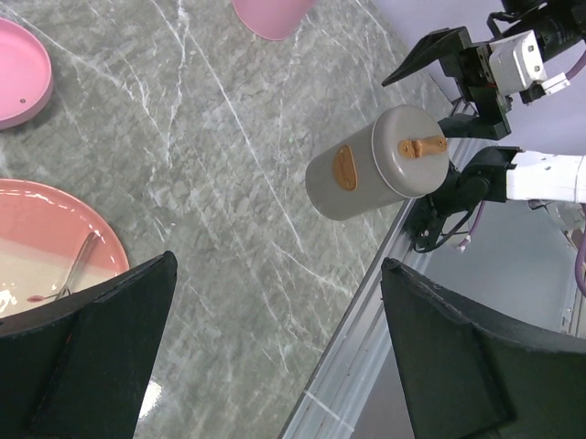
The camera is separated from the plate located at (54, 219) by thirty-four centimetres.
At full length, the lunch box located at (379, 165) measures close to nineteen centimetres.
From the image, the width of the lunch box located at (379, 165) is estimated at ten centimetres.
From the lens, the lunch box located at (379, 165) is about forty centimetres away.
